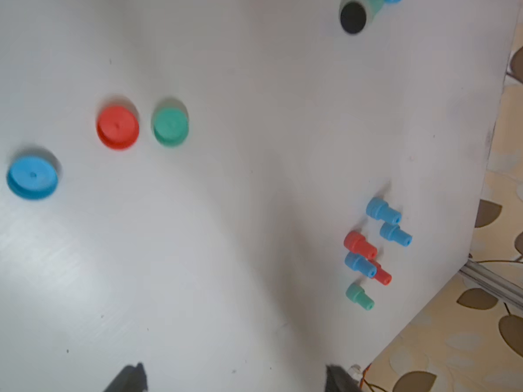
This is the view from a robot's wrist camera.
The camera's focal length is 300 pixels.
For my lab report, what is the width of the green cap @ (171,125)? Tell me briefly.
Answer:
The green cap @ (171,125) has a width of 1.0 inches.
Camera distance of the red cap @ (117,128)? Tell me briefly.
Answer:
The red cap @ (117,128) sits 7.7 inches from the camera.
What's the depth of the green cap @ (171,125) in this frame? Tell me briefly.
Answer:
From the lens, the green cap @ (171,125) is about 8.5 inches away.
